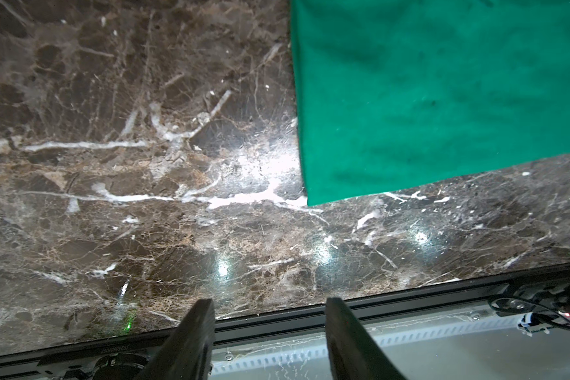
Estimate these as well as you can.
<question>Forward gap along the gripper's pointing direction between gripper tips and the green cloth at (438, 80)? Use centimeters. A rough figure will do. Number only.</question>
<answer>10</answer>
<question>What move in the plane normal to the approach direction makes the tool tip face the green cloth at (438, 80) head-on? Use centimeters. A rough figure will do.</question>
<answer>11 right and 8 up</answer>
